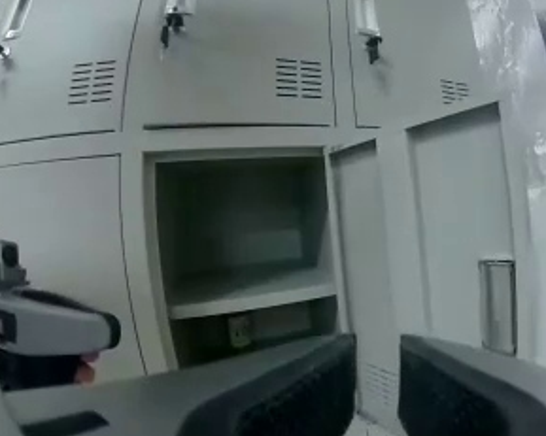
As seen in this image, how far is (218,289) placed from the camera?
0.52 metres

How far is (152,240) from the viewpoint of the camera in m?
0.39

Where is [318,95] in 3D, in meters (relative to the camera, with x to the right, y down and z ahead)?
(0.058, -0.178, 0.394)

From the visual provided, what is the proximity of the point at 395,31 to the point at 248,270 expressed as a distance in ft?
1.94

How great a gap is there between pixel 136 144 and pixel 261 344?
0.61 m

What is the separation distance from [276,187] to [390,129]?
52.8 centimetres

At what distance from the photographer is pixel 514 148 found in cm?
17.2

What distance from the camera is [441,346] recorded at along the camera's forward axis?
0.278 ft

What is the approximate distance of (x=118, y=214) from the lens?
1.234 ft

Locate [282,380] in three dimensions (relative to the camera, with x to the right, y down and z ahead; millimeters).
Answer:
(0, 44, 75)

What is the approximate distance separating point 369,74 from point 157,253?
1.322 ft

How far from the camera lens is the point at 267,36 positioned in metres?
0.39

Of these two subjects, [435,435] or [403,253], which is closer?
[435,435]

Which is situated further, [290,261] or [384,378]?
[290,261]

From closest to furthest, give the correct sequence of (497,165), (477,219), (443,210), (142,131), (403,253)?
1. (497,165)
2. (477,219)
3. (443,210)
4. (403,253)
5. (142,131)

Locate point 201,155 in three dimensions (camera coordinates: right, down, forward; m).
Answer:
(-0.099, -0.082, 0.399)

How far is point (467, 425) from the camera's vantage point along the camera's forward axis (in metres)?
0.06

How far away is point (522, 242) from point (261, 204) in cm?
66.8

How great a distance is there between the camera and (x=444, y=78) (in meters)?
0.41

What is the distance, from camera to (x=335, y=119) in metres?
0.40

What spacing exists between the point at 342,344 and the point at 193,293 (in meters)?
0.45

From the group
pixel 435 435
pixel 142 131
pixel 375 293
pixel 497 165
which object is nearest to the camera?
pixel 435 435

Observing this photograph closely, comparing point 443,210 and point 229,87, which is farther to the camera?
point 229,87
